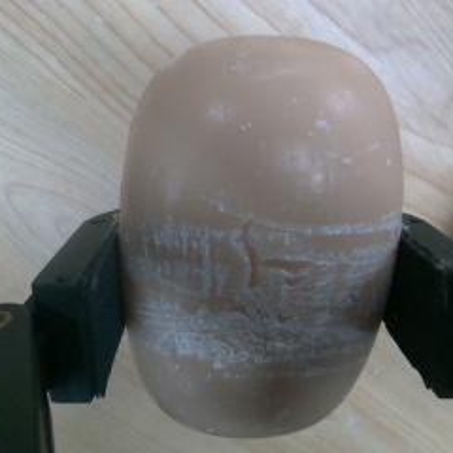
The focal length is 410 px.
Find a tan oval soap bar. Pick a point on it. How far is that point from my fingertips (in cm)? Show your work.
Where the fingertips would meet: pixel (260, 250), depth ≈ 11.2 cm
Tan oval soap bar: pixel (259, 201), depth ≈ 6.8 cm
Ahead = object depth - fingertip depth = 6.8 - 11.2 = -4.4 cm
Right of the fingertips ≈ -0.4 cm
Down from the fingertips ≈ -1.1 cm
Total distance = √(ahead² + right² + down²) = √((-4.4)² + (-0.4)² + (-1.1)²) = 4.6 cm
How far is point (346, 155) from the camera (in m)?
0.068
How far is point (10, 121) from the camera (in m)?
0.139
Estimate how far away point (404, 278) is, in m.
0.085
